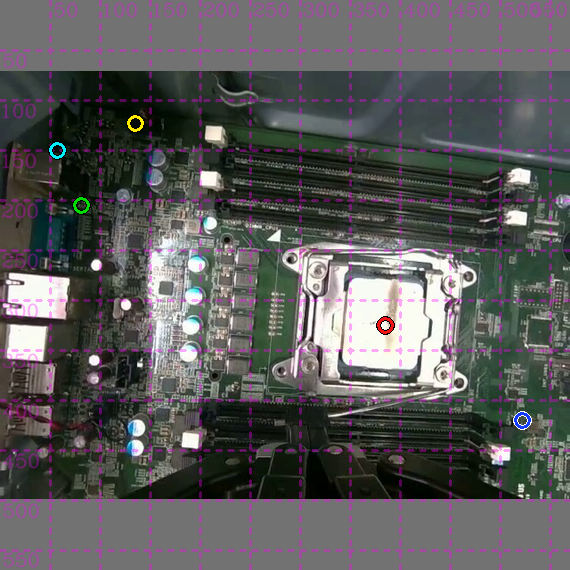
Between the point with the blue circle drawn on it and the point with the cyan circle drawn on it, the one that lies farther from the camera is the point with the blue circle drawn on it.
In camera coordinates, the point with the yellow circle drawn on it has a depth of 6.7 in.
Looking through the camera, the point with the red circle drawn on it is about 6.8 in away.
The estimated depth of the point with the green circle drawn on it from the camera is 6.5 in.
